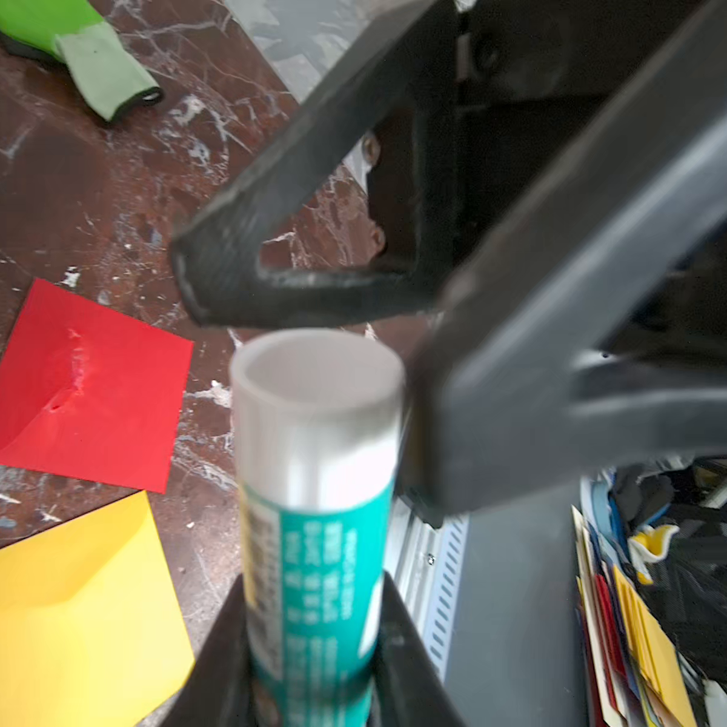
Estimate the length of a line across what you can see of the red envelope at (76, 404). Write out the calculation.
Actual span ≈ 10.8 cm
Edges: (63, 476), (96, 303)
Span in pixels = √((96 - 63)² + (476 - 303)²) = 176 px
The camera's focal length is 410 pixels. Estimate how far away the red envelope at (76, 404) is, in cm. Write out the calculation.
Distance = focal length · actual span / span in pixels = 410 · 10.8 / 176 = 25.2 cm
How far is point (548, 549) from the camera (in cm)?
58.0
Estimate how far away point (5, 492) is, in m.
0.221
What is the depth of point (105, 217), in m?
0.311
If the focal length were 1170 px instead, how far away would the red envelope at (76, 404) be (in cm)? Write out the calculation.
Distance = focal length · actual span / span in pixels = 1170 · 10.8 / 176 = 71.8 cm
